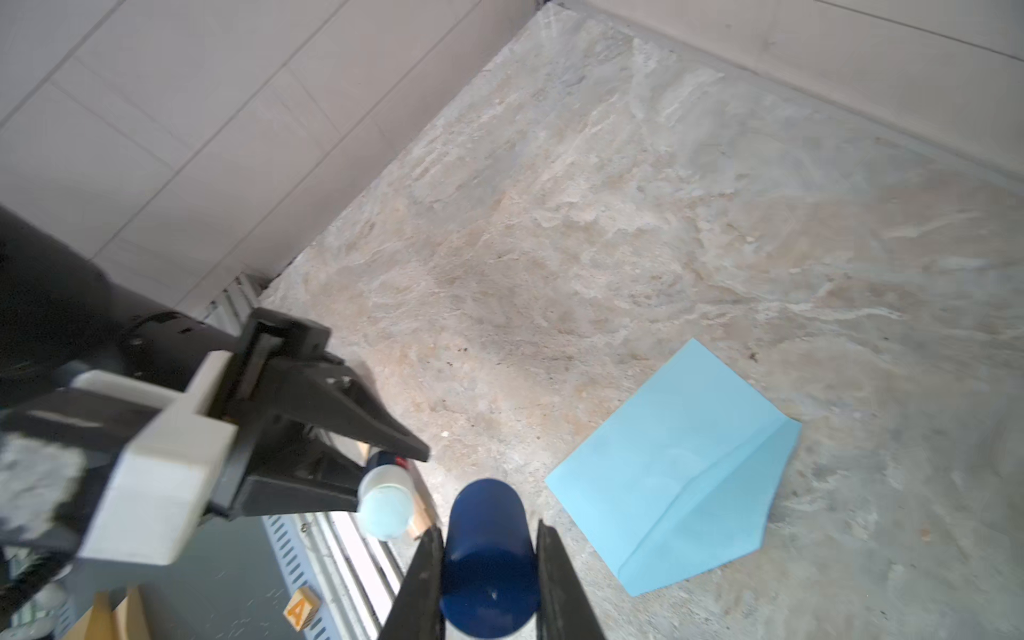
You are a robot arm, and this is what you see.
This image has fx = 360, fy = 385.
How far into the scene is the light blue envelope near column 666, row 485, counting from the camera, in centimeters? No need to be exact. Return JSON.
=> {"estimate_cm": 36}
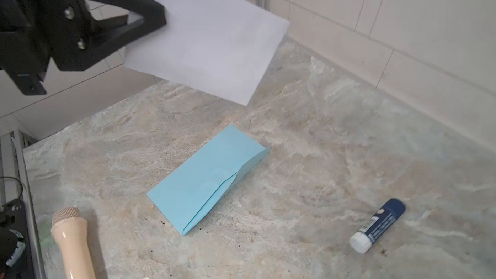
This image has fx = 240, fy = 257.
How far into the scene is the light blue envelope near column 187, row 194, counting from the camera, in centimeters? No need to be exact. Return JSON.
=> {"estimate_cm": 43}
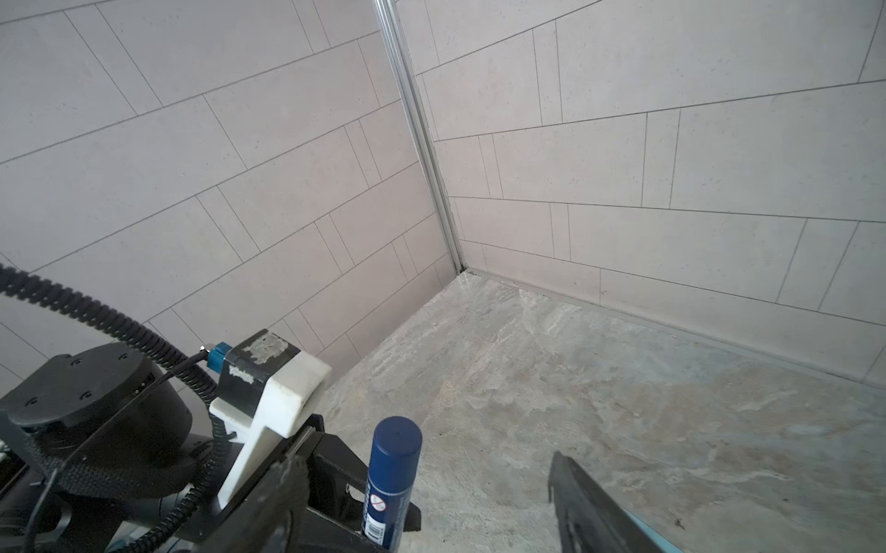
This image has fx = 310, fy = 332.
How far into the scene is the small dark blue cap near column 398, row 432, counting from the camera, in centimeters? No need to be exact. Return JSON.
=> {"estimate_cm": 16}
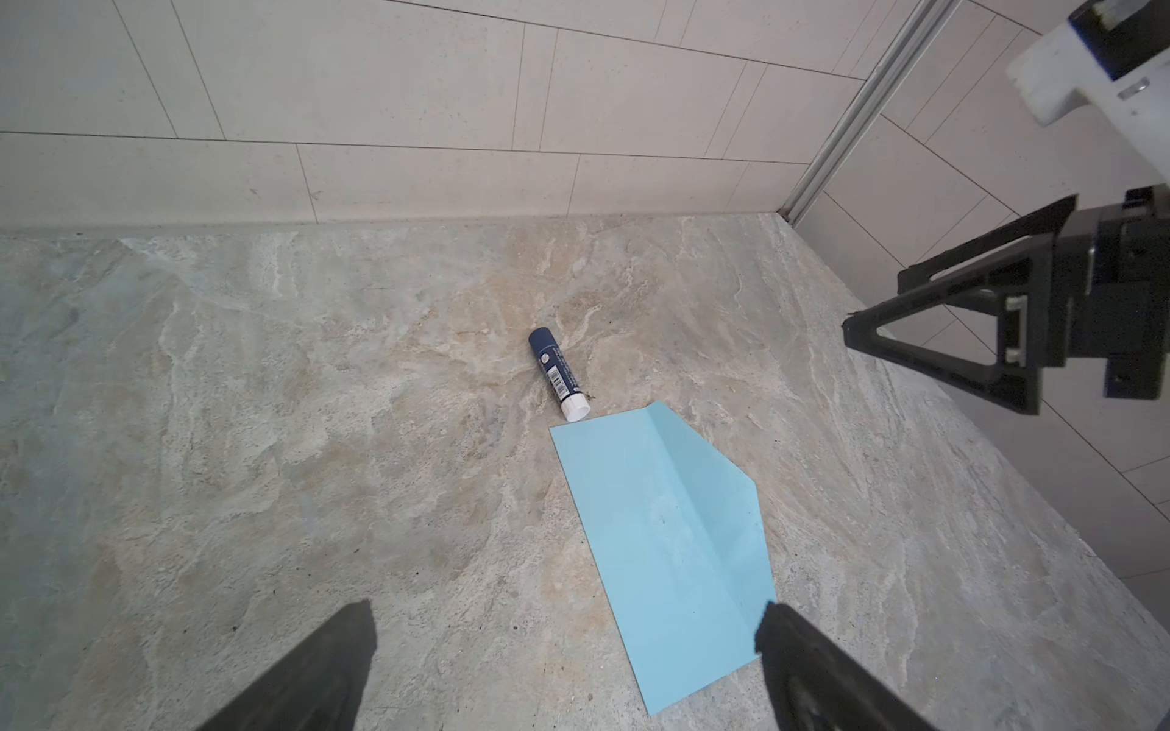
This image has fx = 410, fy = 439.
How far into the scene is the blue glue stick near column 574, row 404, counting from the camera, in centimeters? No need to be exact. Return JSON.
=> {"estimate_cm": 38}
